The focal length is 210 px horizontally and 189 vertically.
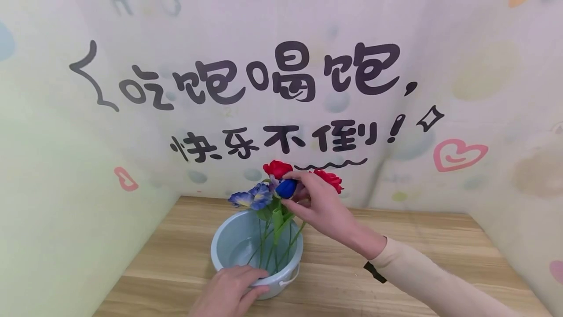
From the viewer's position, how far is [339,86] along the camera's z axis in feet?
1.467

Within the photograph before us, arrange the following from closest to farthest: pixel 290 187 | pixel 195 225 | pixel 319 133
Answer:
pixel 290 187 < pixel 319 133 < pixel 195 225

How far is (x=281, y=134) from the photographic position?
55.4 centimetres

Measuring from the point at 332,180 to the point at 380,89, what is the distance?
233 millimetres

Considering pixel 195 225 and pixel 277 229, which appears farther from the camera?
pixel 195 225

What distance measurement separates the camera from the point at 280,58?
0.429m

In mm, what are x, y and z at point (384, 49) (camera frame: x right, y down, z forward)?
(192, -225, 392)

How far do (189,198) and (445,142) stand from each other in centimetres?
84.1

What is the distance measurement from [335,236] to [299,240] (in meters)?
0.161

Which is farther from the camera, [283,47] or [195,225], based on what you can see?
[195,225]

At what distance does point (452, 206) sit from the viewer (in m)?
0.675

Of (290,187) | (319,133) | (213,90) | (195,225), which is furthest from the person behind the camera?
(195,225)

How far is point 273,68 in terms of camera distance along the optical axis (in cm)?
44.4

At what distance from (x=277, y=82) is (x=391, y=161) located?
399mm

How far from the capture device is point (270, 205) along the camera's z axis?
50.2 cm

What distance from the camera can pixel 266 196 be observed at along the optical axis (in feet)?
1.617

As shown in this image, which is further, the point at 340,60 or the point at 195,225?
the point at 195,225

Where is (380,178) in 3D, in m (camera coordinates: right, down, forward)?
(0.298, 0.067, 0.639)

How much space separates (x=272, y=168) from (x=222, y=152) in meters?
0.159

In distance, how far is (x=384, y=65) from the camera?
41.2 centimetres

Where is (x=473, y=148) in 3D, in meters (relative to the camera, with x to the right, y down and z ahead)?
(0.487, -0.029, 0.536)

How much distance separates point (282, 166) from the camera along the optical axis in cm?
54.5

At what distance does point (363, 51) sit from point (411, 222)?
0.602 metres
